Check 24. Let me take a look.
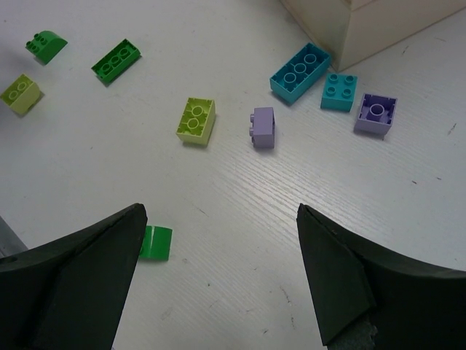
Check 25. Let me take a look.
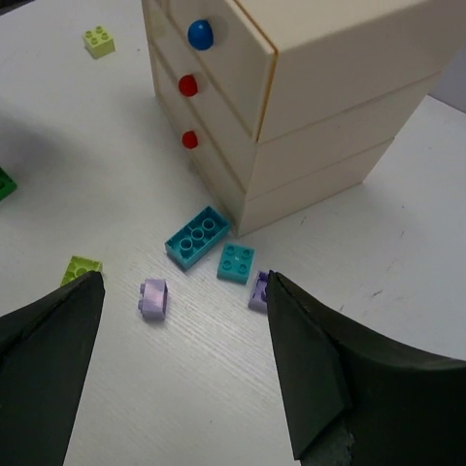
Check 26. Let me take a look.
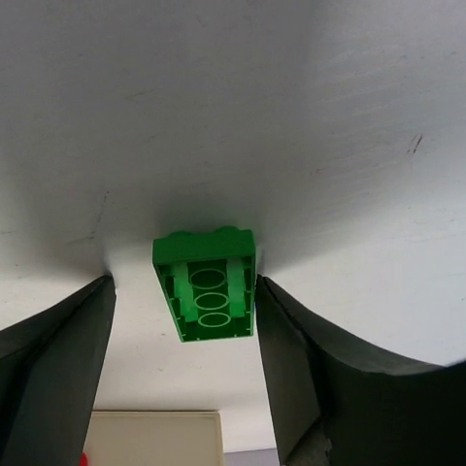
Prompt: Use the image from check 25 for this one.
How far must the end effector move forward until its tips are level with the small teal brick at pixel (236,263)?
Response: 14.2 cm.

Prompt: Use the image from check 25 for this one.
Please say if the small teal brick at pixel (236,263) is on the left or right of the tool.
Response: Right.

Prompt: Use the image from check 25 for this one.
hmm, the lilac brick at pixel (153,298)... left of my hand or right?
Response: Left.

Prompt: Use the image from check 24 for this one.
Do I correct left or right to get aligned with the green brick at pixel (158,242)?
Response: Left.

